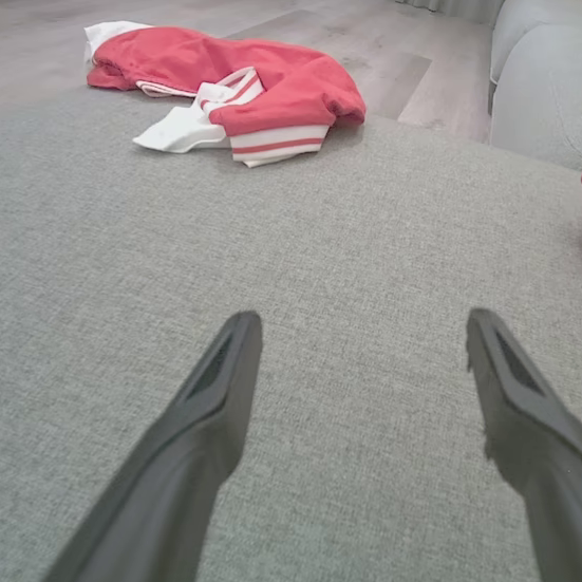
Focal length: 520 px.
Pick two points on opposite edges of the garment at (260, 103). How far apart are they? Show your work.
Real size ≈ 21.7 cm
Opposite edges: (88, 78), (363, 119)
Apparent size = √((363 − 88)² + (119 − 78)²) = 278 px
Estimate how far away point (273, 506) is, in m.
0.159
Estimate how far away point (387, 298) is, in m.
0.233
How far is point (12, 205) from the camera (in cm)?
24.3
